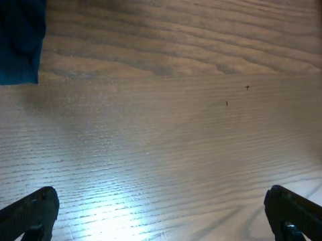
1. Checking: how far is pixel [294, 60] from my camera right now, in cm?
Approx. 30.9cm.
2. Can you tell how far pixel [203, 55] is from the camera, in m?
Approx. 0.251m.
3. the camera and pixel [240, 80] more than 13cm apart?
Yes.
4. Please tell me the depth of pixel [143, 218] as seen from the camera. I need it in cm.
Approx. 24.3cm.
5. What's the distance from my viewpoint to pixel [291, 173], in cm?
Approx. 33.0cm.
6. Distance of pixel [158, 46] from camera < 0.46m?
Yes.
